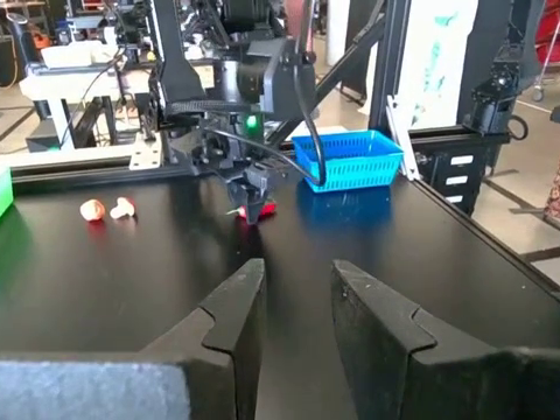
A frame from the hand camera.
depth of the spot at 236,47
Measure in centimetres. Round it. Around 38 cm.
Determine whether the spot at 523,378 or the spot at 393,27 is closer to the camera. The spot at 523,378.
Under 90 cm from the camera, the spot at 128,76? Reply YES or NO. NO.
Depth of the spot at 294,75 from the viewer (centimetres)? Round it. Around 35 cm.
